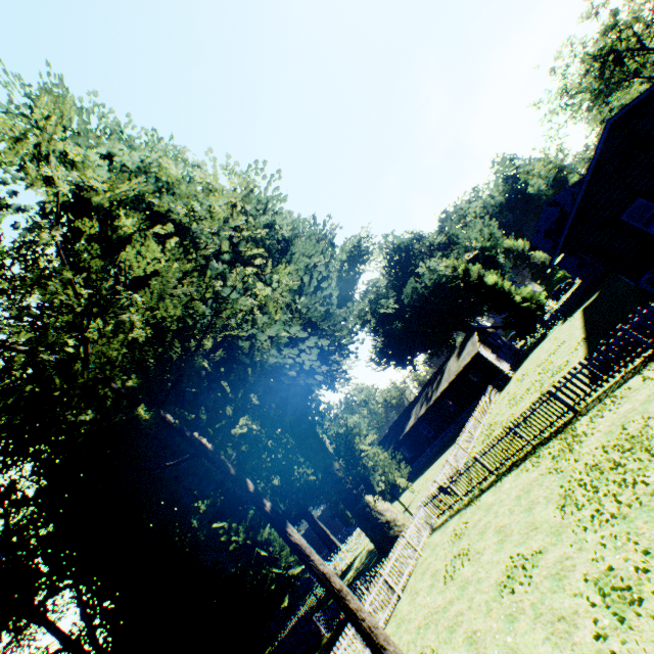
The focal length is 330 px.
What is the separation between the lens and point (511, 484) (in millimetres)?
13555

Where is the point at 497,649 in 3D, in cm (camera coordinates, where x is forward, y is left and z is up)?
(727, -378, -717)

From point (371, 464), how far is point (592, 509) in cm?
1474

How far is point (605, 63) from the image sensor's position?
4144 cm

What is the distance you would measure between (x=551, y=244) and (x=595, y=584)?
159ft

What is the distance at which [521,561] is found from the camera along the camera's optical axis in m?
8.95

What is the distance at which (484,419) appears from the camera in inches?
1146

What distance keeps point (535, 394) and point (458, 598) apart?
15005mm

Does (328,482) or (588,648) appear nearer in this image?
(588,648)

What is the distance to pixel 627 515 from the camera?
6969 millimetres

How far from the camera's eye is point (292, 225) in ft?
108

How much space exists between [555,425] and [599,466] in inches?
229

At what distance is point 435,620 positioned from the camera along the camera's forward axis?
1048cm

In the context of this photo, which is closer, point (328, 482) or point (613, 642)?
point (613, 642)

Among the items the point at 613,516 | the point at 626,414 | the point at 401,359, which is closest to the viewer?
the point at 613,516

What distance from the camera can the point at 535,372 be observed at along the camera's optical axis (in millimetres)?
26719

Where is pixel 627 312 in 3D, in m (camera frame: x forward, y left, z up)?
(17.80, -16.38, 0.81)

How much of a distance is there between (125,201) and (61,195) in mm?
1718

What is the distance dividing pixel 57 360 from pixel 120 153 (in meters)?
12.1

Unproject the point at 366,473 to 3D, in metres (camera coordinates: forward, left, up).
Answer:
(20.89, -2.51, -9.37)

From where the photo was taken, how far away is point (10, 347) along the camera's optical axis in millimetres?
9562

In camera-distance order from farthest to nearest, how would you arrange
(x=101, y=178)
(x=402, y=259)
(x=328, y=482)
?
(x=402, y=259) → (x=328, y=482) → (x=101, y=178)
